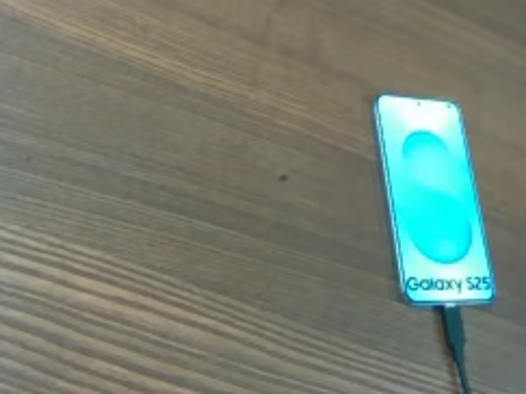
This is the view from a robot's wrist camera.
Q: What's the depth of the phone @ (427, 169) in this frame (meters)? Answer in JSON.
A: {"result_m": 0.48}
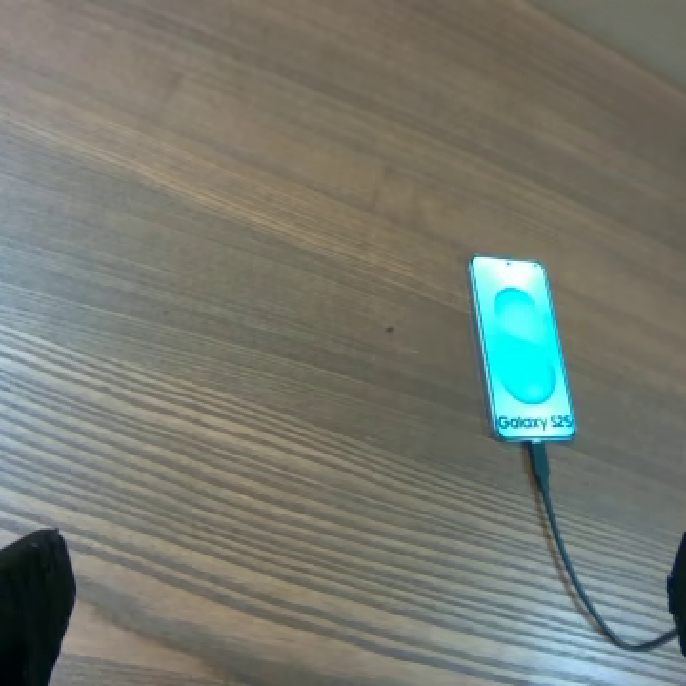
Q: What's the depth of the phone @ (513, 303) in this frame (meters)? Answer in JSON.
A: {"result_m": 0.48}
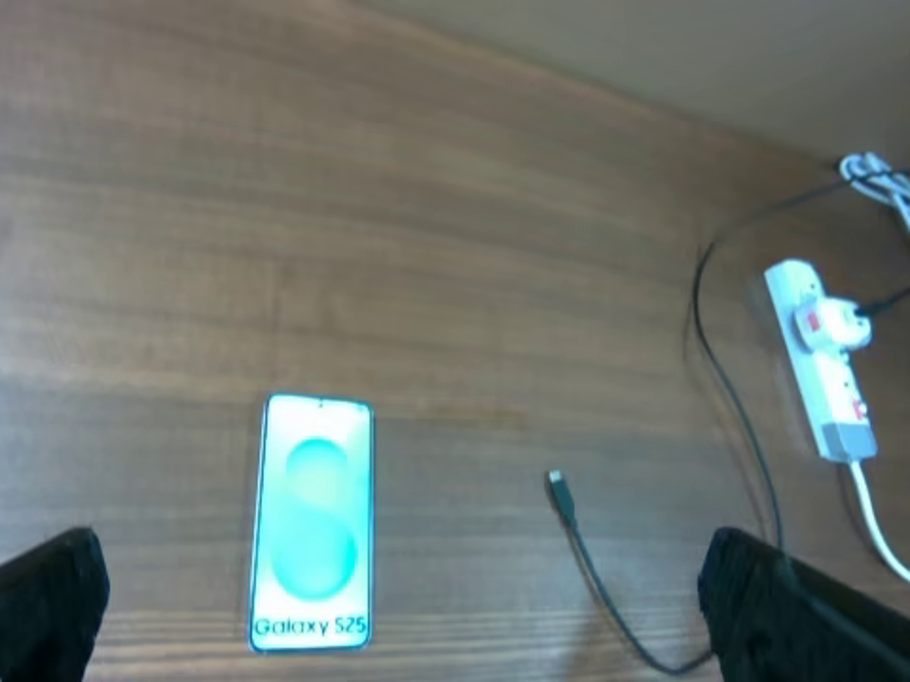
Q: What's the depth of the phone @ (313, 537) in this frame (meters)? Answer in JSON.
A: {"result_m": 0.36}
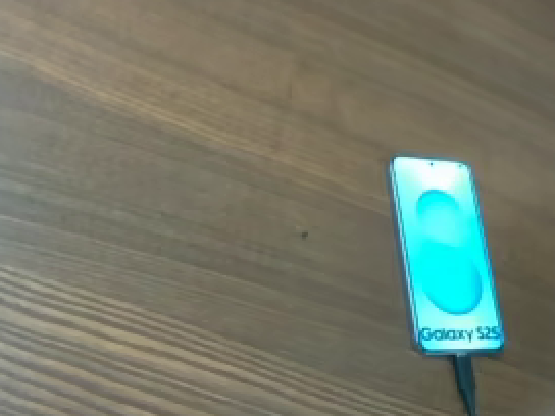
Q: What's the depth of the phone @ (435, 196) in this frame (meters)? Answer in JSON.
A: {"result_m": 0.48}
